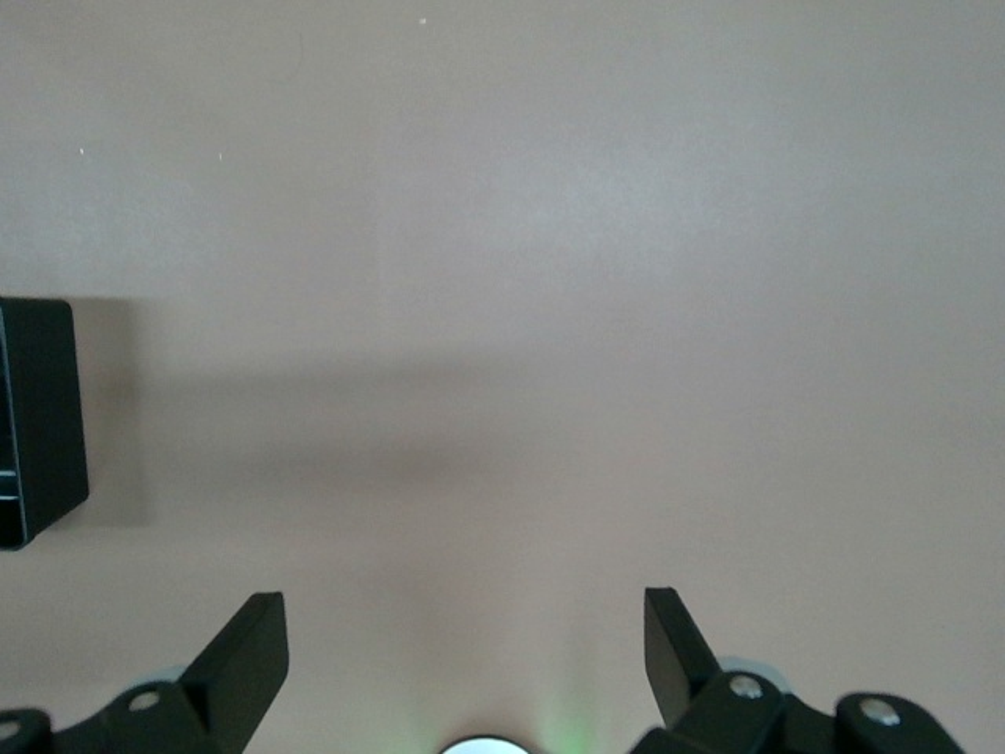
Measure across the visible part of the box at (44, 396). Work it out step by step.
Actual span ≈ 22.7 cm
Opposite edges: (44, 299), (44, 530)
Span in the image = 530 - 299 = 231 px
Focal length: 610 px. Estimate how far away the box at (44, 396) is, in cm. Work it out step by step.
Distance from the camera = focal length × actual span / span in the image = 610 × 22.7 / 231 = 59.9 cm
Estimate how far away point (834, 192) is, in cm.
60.6
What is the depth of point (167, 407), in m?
0.657
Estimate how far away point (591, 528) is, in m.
0.673
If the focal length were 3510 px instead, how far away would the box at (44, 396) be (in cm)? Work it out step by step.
Distance from the camera = focal length × actual span / span in the image = 3510 × 22.7 / 231 = 344.9 cm
